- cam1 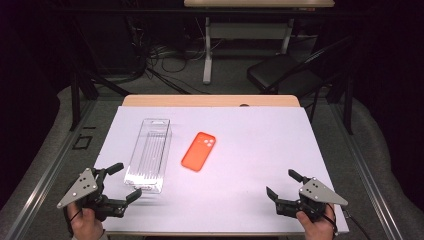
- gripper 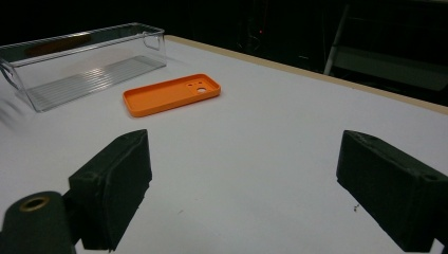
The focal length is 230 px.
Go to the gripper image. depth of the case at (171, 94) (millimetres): 390
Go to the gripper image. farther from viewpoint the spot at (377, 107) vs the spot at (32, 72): spot at (377, 107)
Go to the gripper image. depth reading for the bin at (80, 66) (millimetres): 364
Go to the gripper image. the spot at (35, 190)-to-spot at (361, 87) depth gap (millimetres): 270
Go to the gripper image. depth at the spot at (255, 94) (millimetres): 405
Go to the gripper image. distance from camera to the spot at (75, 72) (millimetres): 364
